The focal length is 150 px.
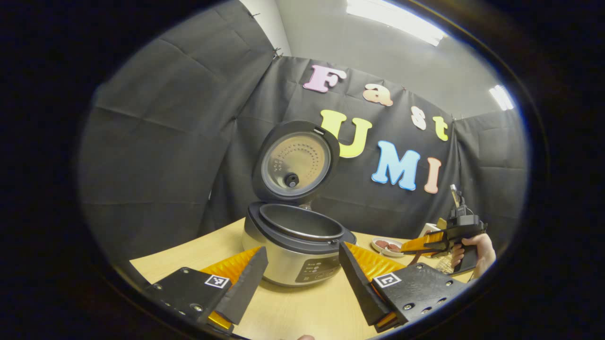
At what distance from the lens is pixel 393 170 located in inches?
35.93

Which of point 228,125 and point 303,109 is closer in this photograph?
point 228,125

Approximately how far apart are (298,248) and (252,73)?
121.2 cm

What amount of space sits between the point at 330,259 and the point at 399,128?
1.139 meters

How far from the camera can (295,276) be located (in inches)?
8.41

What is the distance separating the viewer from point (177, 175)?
20.12 inches

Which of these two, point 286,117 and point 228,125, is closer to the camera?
point 228,125

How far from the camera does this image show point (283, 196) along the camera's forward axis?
0.458 m

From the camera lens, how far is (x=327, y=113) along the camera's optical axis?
934 mm

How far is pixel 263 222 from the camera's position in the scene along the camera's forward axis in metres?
0.280

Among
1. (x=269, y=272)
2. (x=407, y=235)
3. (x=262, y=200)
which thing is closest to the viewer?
(x=269, y=272)

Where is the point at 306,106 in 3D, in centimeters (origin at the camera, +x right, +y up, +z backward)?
(2.7, 51.5, -94.1)

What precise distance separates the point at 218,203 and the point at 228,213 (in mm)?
95

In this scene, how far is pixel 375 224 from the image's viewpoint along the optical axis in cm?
90.1

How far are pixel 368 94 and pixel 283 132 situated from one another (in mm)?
1042

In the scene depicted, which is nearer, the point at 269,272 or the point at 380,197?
the point at 269,272

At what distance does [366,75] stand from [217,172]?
1484mm

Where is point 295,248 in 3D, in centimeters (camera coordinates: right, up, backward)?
(-1.1, -14.0, -21.8)

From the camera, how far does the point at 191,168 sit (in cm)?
58.9

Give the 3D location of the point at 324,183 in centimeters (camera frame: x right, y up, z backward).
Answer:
(7.6, -4.2, -50.9)

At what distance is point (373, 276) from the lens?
0.072 metres

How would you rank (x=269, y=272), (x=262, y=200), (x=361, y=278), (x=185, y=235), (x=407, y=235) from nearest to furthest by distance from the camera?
(x=361, y=278) → (x=269, y=272) → (x=262, y=200) → (x=185, y=235) → (x=407, y=235)

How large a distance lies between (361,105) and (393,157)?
48.3 cm
